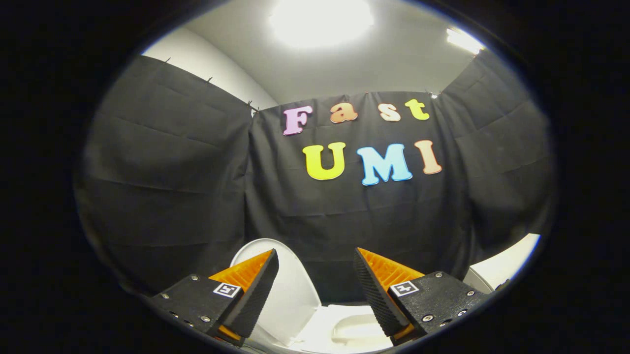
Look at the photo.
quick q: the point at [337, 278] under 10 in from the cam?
No.
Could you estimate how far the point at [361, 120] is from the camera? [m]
Approximately 1.254 m.
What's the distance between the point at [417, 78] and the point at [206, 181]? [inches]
Approximately 129.6 in.
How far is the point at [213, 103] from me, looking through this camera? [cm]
Approximately 108.1 cm.
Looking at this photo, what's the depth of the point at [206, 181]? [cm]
Approximately 87.4 cm.
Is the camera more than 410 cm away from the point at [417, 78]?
No.
